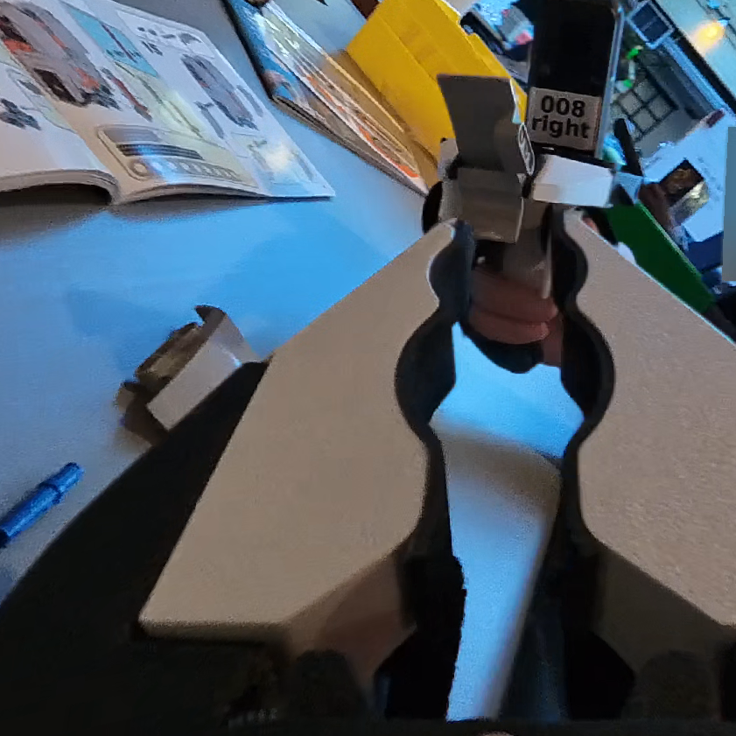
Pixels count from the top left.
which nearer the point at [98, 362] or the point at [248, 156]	the point at [98, 362]
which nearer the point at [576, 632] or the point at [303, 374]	the point at [303, 374]
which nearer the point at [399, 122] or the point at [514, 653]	the point at [514, 653]
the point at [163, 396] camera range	8 inches
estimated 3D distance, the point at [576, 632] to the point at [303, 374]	9 inches
